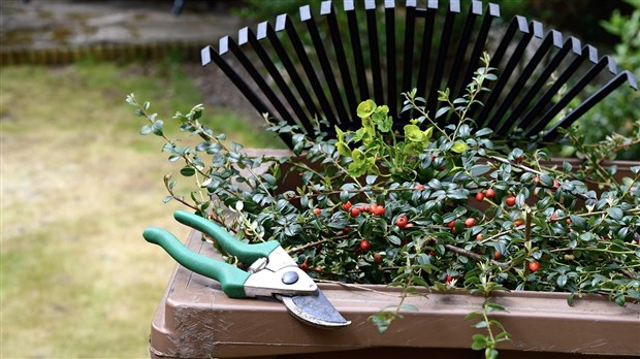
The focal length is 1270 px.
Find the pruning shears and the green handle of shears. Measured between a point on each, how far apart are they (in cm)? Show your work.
Pruning shears: pixel (256, 276), depth ≈ 113.6 cm
Green handle of shears: pixel (227, 238), depth ≈ 118.8 cm
Offset in the image plane ≈ 4.3 cm
Depth offset = 118.8 − 113.6 = 5.2 cm
Total distance = √(offset in the image plane² + depth offset²) = √(4.3² + 5.2²) = 6.7 cm
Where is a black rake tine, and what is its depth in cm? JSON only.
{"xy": [309, 69], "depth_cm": 144.7}
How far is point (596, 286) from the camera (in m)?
1.153
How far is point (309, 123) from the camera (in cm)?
150.5
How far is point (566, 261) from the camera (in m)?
1.242
